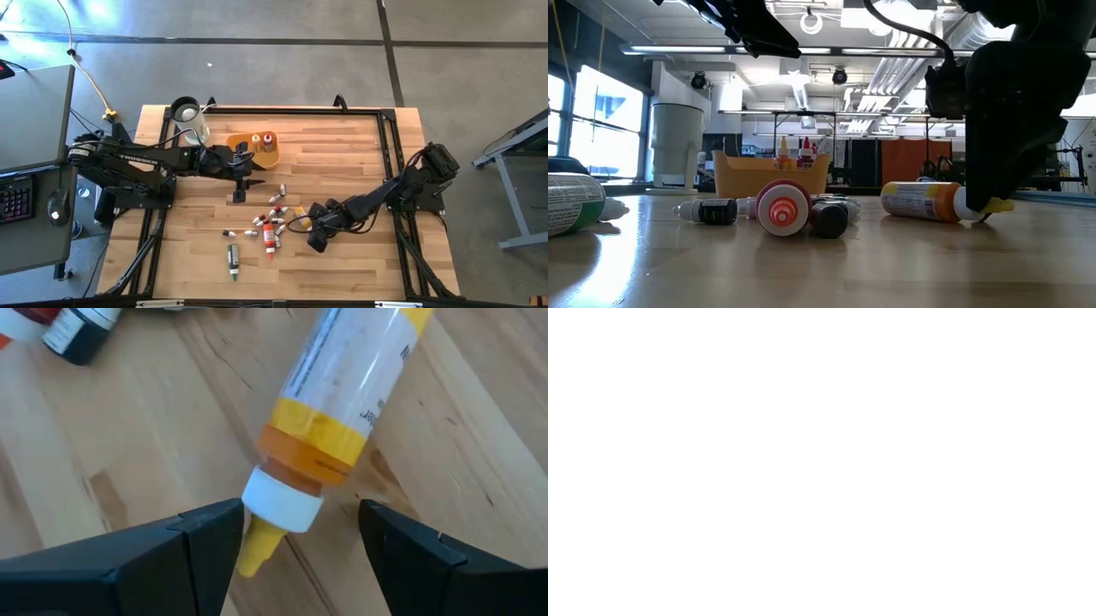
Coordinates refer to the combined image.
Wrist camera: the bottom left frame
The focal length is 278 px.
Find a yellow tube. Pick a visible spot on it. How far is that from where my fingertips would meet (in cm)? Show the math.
Where the fingertips would meet: at (305, 509), depth ~ 10.9 cm
Yellow tube: at (342, 386), depth ~ 8.3 cm
Ahead = object depth - fingertip depth = 8.3 - 10.9 = -2.6 cm
Right of the fingertips ~ 0.9 cm
Down from the fingertips ~ -4.1 cm
Distance = sqrt(ahead**2 + right**2 + down**2) = sqrt((-2.6)**2 + 0.9**2 + (-4.1)**2) = 4.9 cm
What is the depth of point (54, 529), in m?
0.152
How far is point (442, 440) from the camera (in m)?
0.106
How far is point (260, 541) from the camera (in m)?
0.100
